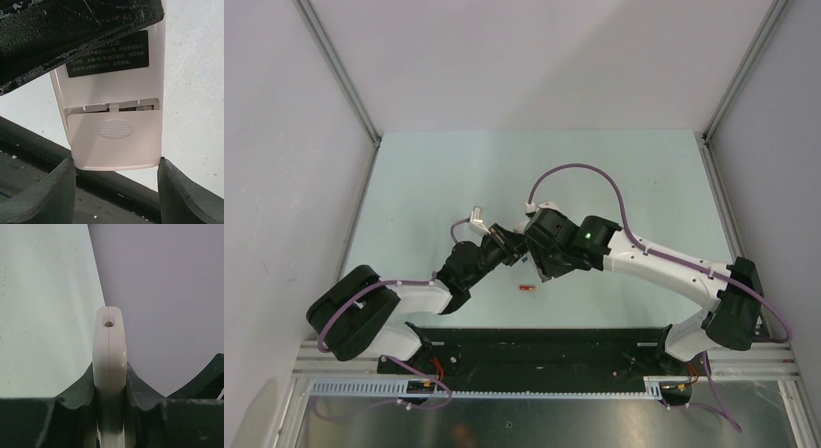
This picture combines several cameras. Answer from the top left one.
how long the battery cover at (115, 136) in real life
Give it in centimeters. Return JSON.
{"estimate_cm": 4.9}
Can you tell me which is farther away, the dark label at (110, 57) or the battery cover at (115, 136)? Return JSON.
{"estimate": "battery cover"}
